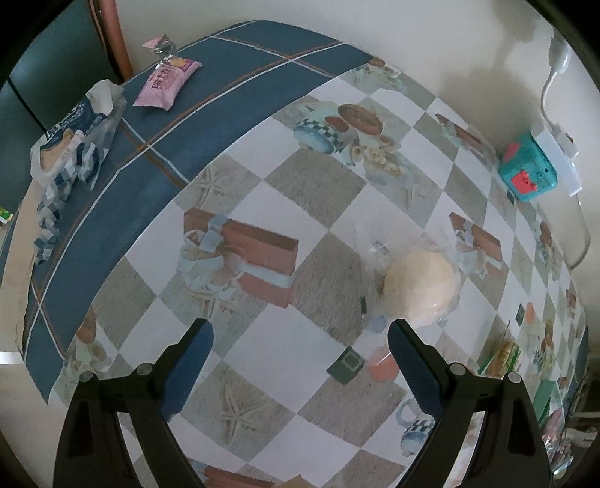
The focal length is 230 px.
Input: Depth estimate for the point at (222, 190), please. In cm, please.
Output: 17.3 cm
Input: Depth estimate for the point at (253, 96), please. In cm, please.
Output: 20.5 cm
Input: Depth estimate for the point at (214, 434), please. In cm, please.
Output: 12.6 cm
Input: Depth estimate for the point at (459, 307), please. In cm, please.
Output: 17.4 cm
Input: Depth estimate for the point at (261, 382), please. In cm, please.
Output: 14.3 cm
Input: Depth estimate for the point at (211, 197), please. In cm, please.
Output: 17.1 cm
